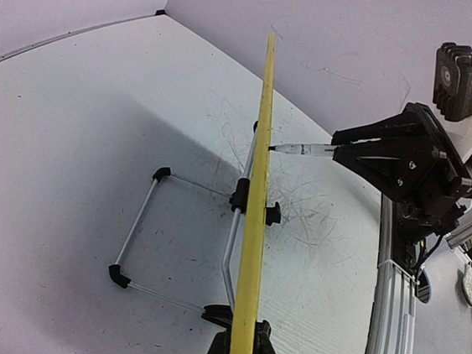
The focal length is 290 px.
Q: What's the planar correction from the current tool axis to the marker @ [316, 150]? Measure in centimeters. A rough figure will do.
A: Right: 6 cm and up: 2 cm.
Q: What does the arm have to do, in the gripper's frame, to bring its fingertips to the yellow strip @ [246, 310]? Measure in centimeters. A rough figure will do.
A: Right: 0 cm, up: 3 cm and back: 1 cm.
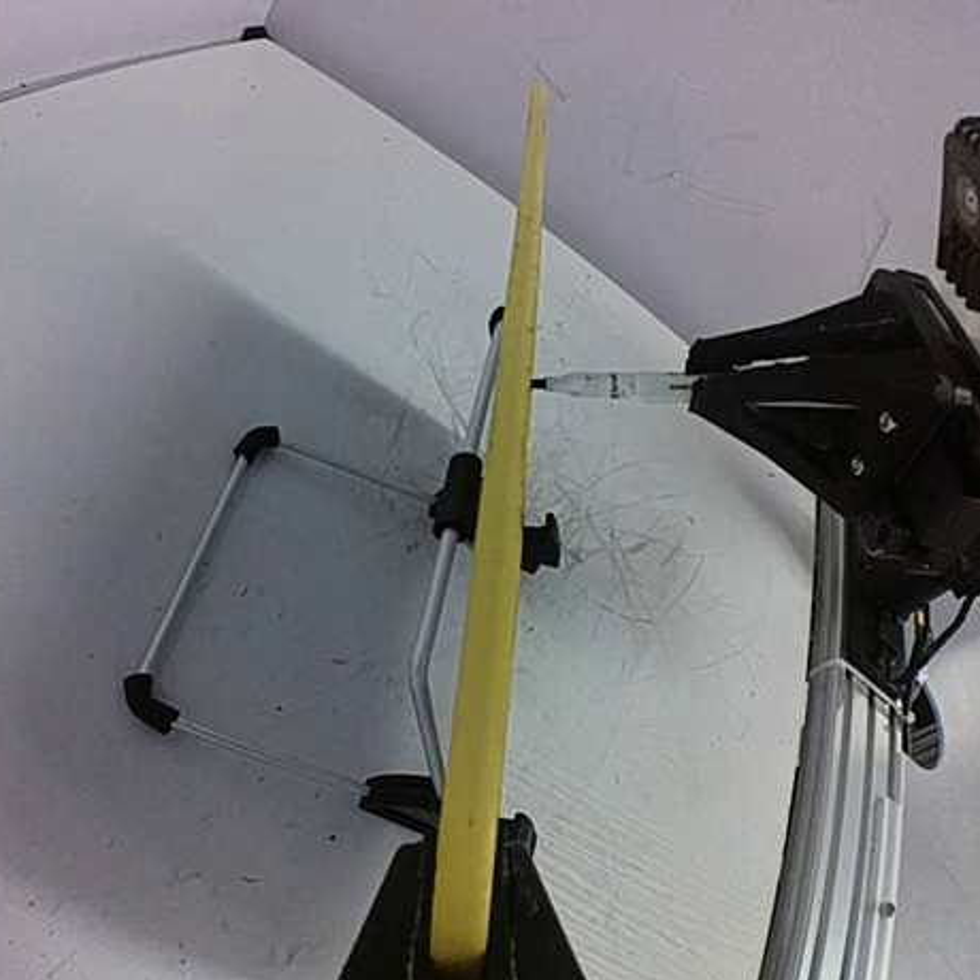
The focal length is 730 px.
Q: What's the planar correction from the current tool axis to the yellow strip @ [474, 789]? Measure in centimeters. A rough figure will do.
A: Right: 0 cm and up: 3 cm.
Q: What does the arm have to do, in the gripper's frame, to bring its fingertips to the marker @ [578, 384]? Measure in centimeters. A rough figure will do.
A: Right: 4 cm, up: 2 cm and forward: 16 cm.
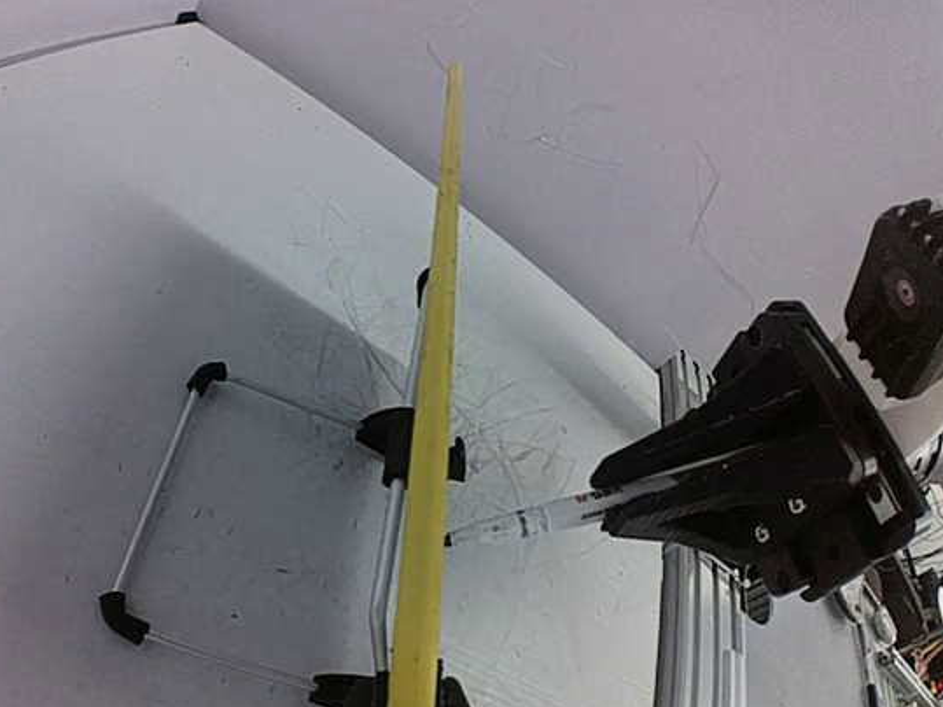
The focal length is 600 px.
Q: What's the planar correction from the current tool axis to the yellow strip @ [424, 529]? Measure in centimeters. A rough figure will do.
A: Right: 0 cm and up: 3 cm.
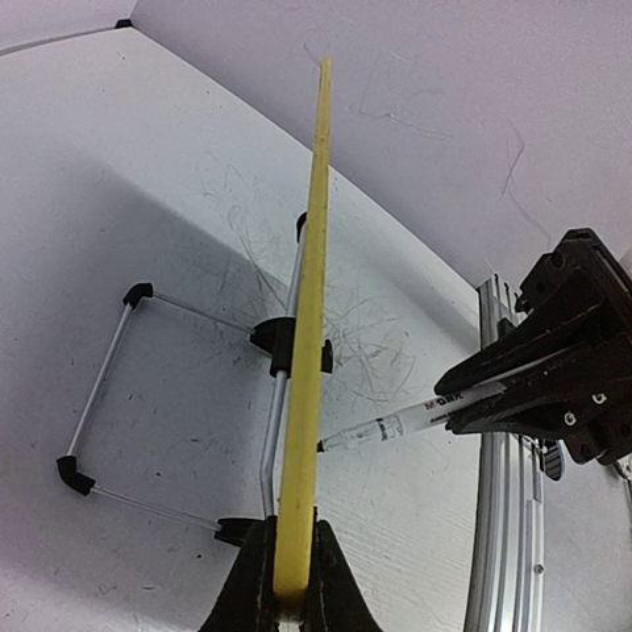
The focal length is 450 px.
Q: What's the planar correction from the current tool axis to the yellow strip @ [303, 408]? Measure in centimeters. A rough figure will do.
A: Right: 0 cm and up: 3 cm.
